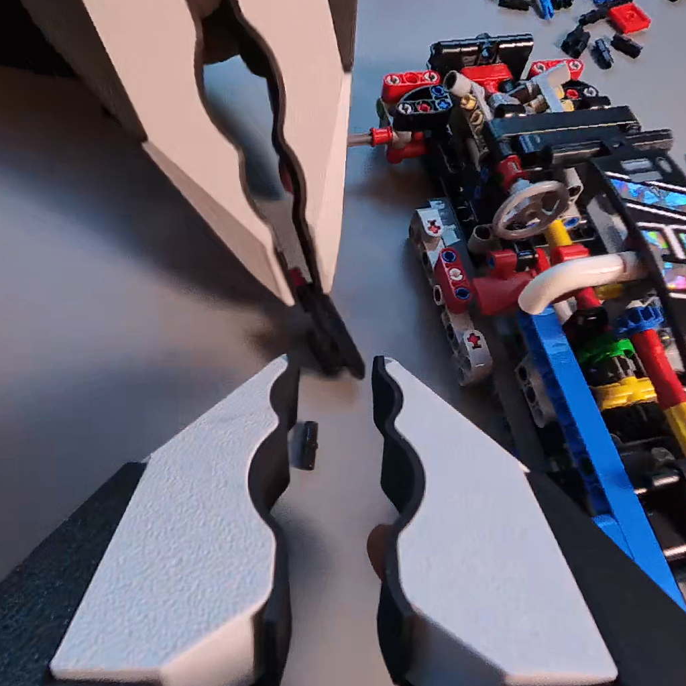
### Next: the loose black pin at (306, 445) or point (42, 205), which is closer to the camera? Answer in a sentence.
That would be the loose black pin at (306, 445).

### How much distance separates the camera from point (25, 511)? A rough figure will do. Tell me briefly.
Looks like 16 centimeters.

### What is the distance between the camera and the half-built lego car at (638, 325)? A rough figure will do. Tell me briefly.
Somewhere near 16 centimeters.

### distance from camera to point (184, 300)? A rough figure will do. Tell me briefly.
Approximately 20 centimeters.

